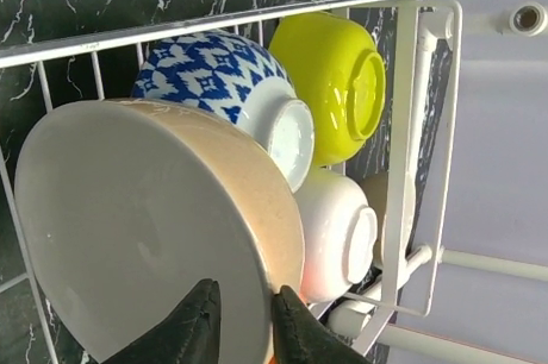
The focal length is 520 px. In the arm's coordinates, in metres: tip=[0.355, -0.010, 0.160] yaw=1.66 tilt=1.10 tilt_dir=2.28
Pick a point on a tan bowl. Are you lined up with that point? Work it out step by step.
Tan bowl: pixel (150, 224)
Where the gripper would land if lowered vertically: (230, 284)
Offset right in the image: about 0.010 m (measured parallel to the ground, though from here the point appears left of the landing spot)
Offset up in the image: about 0.009 m
Image right, in the arm's axes = (cos(yaw), sin(yaw)) = (cos(1.66), sin(1.66)) = (-0.089, 0.996)
Image up, in the arm's axes = (-sin(yaw), cos(yaw)) = (-0.996, -0.089)
Move = offset right * image right + offset up * image up = 0.010 * (-0.089, 0.996) + 0.009 * (-0.996, -0.089) = (-0.010, 0.009) m
Goal = tip + move = (0.355, -0.010) + (-0.010, 0.009) = (0.345, -0.001) m
Distance to move = sqrt((-0.010)^2 + 0.009^2) = 0.013 m
Lined up (within 0.02 m)? 0.013 < 0.02, so yes
